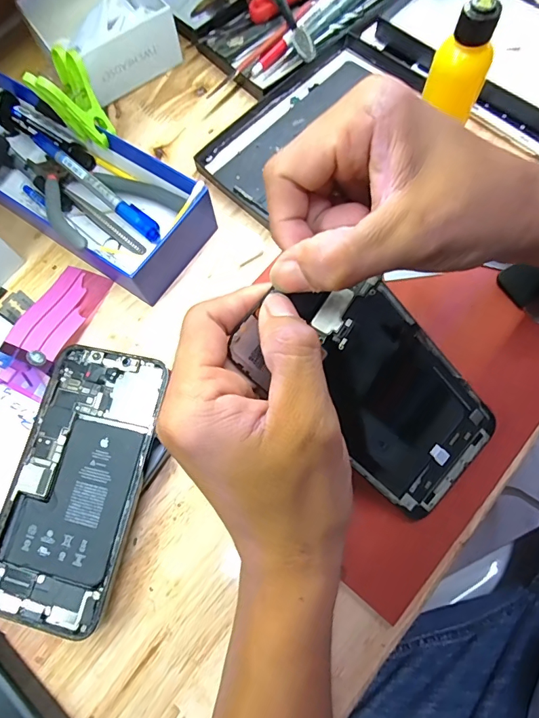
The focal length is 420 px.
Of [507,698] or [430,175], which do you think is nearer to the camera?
[430,175]

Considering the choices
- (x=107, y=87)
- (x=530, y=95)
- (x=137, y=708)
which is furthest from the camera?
(x=530, y=95)

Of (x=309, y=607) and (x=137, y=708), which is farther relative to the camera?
(x=137, y=708)

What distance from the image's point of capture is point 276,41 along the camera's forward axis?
0.362 meters

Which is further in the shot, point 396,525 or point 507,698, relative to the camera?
point 507,698

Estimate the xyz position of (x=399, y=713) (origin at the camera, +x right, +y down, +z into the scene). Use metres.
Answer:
(0.100, 0.276, 0.331)

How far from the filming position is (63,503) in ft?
0.791

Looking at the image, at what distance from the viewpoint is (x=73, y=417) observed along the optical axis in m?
0.258

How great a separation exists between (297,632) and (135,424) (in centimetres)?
14.5

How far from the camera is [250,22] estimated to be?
36.8 centimetres

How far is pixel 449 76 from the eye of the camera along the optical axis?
27.6 cm

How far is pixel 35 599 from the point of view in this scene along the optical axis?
0.743ft

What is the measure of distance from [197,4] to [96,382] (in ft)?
1.182

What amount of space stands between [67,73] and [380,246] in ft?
0.891

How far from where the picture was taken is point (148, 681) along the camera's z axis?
0.229m

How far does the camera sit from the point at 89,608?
22.4 cm

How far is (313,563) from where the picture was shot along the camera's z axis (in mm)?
162

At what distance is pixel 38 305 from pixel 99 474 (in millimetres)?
139

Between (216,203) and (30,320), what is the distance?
165 millimetres

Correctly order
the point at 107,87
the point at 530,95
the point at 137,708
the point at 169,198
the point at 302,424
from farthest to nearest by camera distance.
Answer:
the point at 530,95 > the point at 107,87 > the point at 169,198 > the point at 137,708 > the point at 302,424

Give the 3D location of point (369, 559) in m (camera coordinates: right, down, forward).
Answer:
(0.055, 0.113, 0.241)

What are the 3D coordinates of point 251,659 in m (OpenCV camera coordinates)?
(-0.008, 0.119, 0.165)

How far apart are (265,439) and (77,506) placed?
15.3cm
